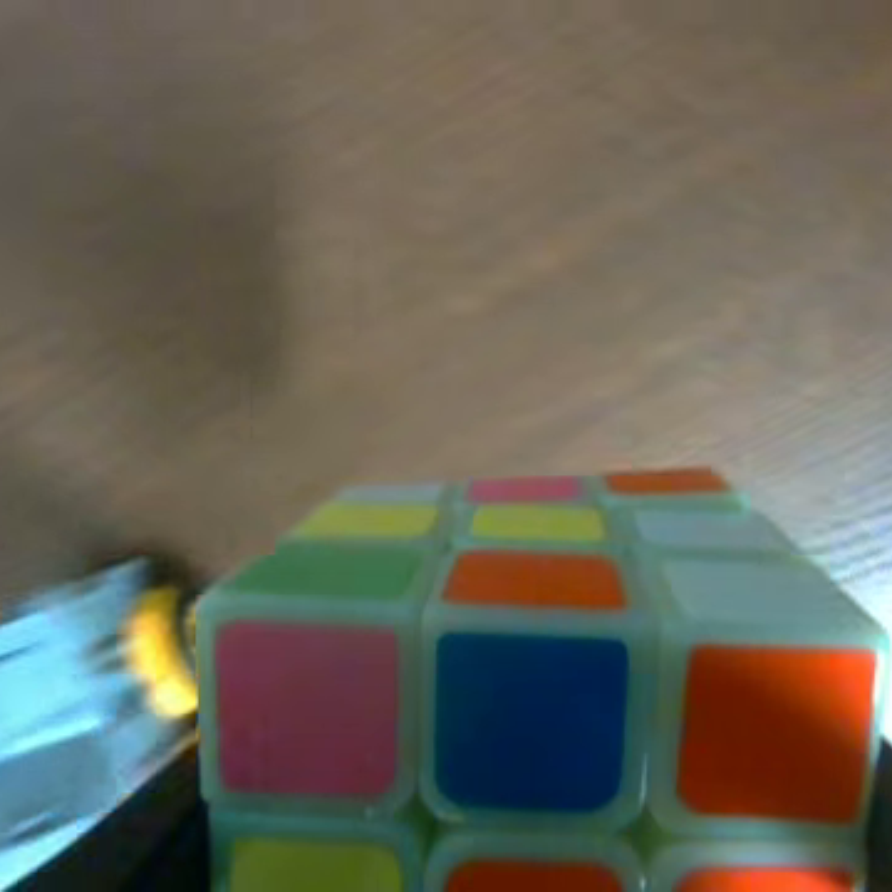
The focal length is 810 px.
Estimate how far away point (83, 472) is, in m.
0.251
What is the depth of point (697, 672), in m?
0.064
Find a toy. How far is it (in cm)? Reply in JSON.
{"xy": [543, 670], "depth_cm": 6.5}
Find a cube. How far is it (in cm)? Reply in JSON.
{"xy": [310, 618], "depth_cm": 6.6}
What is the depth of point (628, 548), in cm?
8.4
